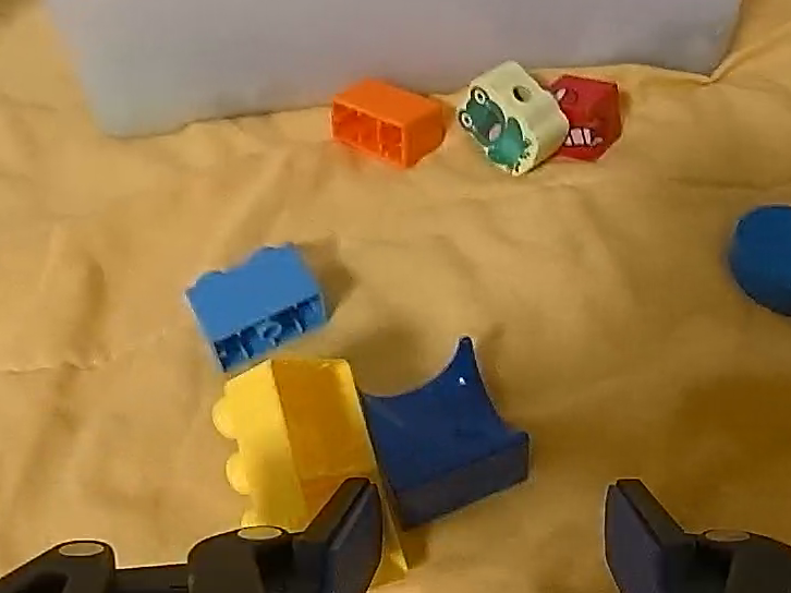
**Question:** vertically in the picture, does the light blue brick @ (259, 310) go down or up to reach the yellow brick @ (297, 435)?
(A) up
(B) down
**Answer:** B

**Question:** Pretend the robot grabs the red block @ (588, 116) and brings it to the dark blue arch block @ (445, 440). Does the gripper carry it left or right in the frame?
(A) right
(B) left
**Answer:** B

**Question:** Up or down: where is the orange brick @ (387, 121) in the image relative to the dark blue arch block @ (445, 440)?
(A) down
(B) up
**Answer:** B

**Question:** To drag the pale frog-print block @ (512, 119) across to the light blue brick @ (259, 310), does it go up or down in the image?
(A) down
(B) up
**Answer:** A

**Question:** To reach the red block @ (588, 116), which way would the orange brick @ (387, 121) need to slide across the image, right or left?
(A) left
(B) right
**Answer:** B

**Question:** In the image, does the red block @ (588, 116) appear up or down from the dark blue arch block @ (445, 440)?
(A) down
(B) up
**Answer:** B

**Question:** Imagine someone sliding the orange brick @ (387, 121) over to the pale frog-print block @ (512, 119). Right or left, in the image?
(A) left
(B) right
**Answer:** B

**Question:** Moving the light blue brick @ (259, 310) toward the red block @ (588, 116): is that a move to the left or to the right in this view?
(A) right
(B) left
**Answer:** A

